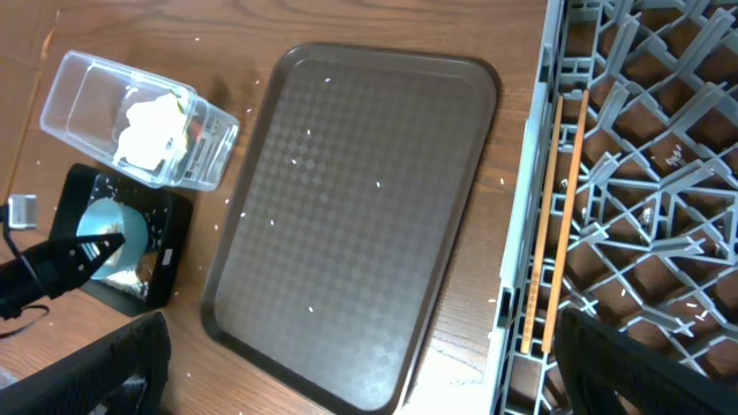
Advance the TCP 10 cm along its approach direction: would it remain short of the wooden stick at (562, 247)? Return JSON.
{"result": true}
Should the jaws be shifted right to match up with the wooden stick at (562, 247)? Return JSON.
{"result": true}
